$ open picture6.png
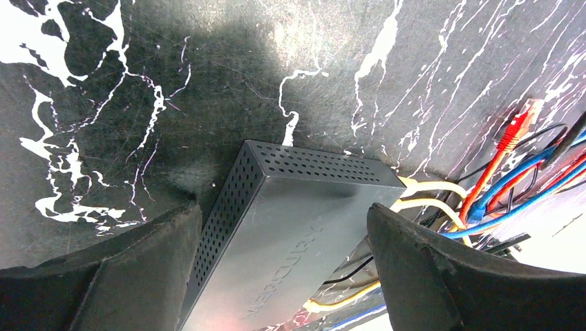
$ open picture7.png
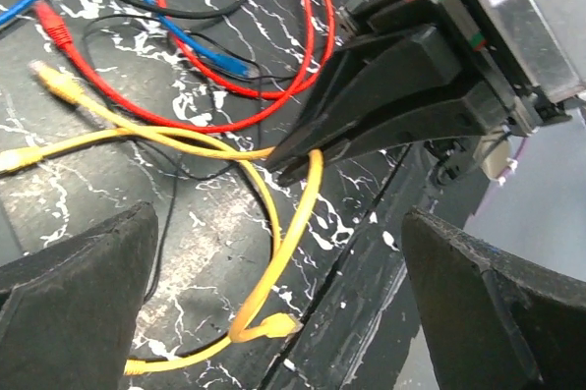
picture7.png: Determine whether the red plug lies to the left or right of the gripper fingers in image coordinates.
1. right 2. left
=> 2
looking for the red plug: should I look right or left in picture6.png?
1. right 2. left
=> 1
